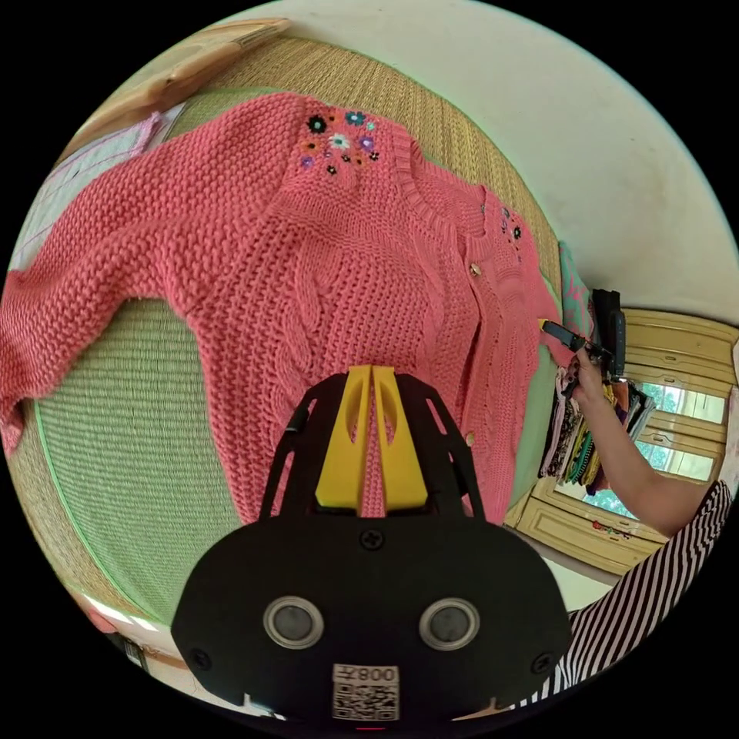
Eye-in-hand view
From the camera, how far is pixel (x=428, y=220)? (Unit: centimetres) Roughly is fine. ~15 cm
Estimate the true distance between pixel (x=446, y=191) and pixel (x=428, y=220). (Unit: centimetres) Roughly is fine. ~6 cm
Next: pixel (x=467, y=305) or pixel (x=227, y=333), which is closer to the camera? Pixel (x=227, y=333)
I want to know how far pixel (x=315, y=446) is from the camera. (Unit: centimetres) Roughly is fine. ~8 cm
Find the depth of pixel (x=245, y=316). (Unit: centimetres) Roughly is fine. ~10 cm
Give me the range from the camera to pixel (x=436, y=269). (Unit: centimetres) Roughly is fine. ~16 cm
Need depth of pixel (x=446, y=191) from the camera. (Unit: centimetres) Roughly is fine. ~16 cm
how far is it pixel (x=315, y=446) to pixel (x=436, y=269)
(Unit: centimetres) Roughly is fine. ~15 cm
